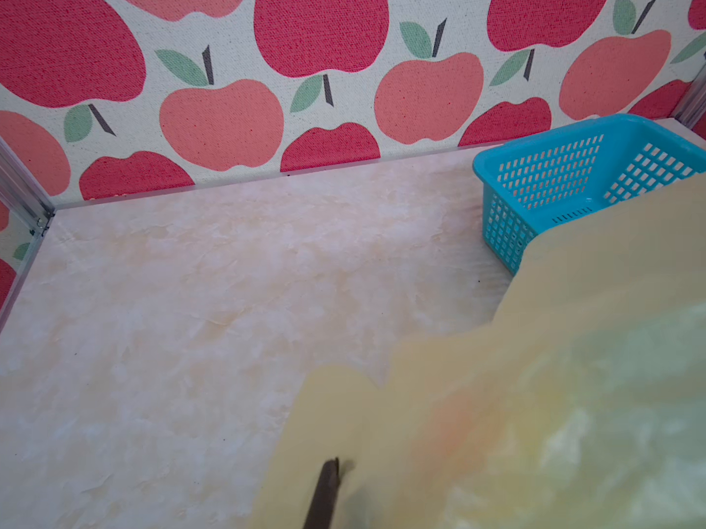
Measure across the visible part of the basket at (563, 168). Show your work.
True size: about 25.7 cm
Edge pixels: (482, 220), (662, 127)
Size in the image = sqrt((662 - 482)^2 + (220 - 127)^2) = 203 px
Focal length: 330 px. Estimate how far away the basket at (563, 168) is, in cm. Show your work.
Depth = focal length * true size / size in the image = 330 * 25.7 / 203 = 41.8 cm
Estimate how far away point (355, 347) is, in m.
0.378
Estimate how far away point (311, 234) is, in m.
0.483
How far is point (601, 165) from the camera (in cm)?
47.4
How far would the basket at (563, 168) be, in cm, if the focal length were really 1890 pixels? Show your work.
Depth = focal length * true size / size in the image = 1890 * 25.7 / 203 = 239.3 cm
